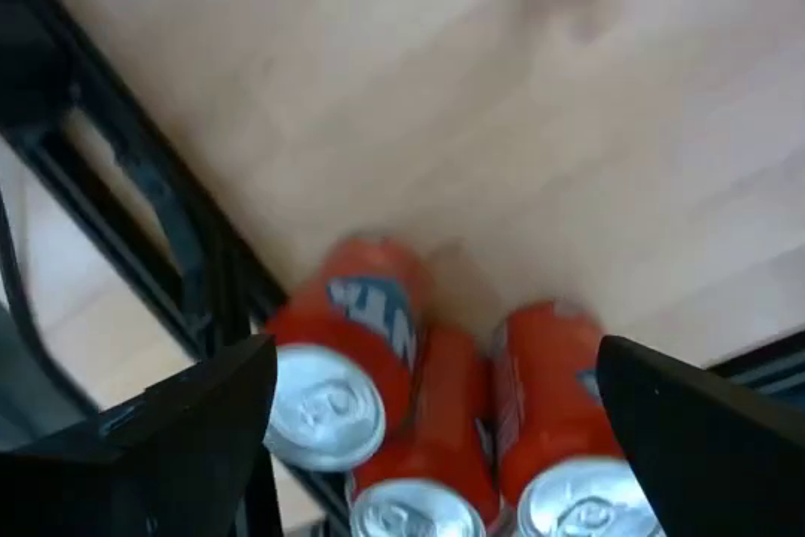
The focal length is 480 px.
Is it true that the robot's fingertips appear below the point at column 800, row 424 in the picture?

no

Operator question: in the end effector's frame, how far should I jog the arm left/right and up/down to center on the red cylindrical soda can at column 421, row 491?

right by 0.007 m, down by 0.092 m

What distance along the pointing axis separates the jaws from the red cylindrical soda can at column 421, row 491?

0.055 m

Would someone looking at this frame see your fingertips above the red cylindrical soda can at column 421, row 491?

yes

